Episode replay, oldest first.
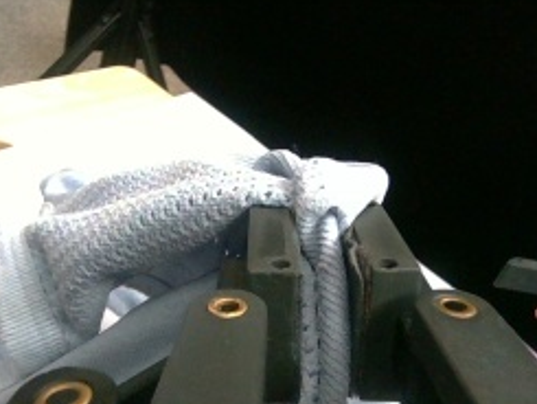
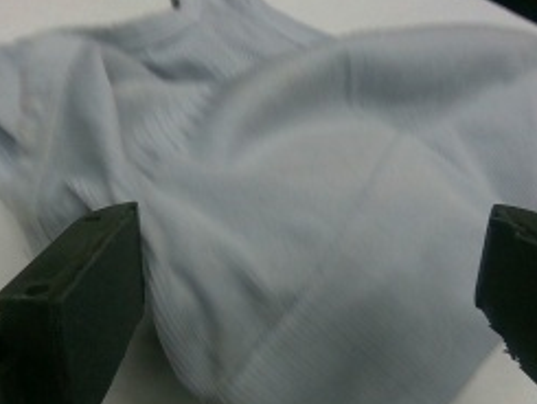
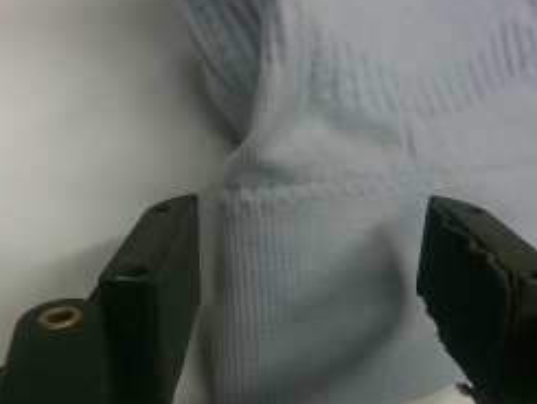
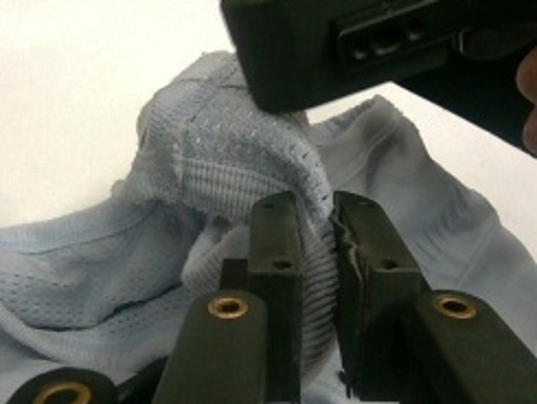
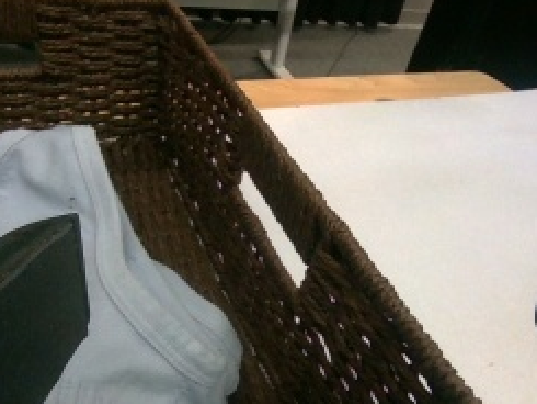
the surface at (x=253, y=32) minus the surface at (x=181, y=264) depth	2.01 m
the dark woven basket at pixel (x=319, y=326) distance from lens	0.20 m
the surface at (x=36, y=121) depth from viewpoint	0.34 m
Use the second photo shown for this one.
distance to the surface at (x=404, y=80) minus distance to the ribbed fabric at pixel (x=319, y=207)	0.05 m
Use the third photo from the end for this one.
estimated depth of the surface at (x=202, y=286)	0.11 m
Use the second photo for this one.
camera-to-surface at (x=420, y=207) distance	0.16 m
